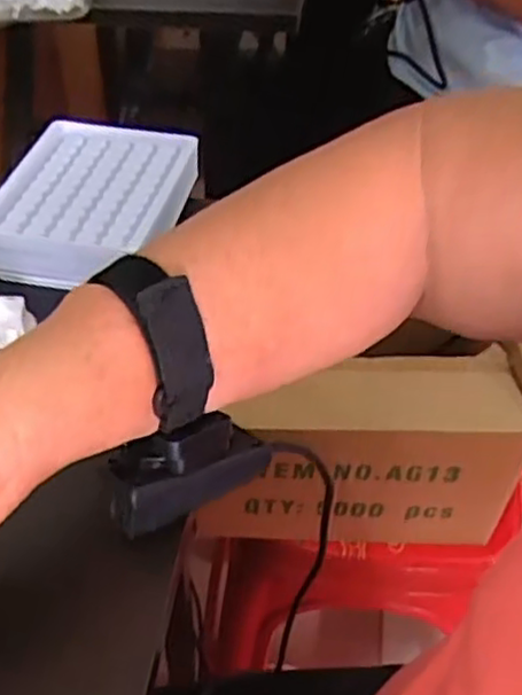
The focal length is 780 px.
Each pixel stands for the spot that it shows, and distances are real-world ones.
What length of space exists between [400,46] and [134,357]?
792 millimetres

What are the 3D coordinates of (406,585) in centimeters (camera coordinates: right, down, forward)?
(13.2, 22.1, 70.5)

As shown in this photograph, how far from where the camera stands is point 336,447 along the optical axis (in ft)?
2.014

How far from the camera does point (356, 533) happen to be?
2.271 feet

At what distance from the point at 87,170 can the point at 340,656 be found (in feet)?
2.400

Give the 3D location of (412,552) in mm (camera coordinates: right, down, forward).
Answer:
(136, 188, 702)

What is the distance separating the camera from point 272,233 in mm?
312

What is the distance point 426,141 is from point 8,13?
0.469 metres

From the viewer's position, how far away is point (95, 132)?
1.718 feet

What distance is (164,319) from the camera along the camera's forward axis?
28.7cm

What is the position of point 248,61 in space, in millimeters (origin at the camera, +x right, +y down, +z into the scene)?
(-19, -306, 928)

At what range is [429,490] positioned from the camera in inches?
25.72

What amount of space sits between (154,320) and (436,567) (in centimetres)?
50.8

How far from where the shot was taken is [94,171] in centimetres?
49.2

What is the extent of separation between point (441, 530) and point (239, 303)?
0.460 meters

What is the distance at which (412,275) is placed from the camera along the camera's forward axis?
0.347 metres

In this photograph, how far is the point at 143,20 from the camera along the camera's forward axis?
75.6 centimetres

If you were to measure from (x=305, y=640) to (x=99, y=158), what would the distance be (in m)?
0.696
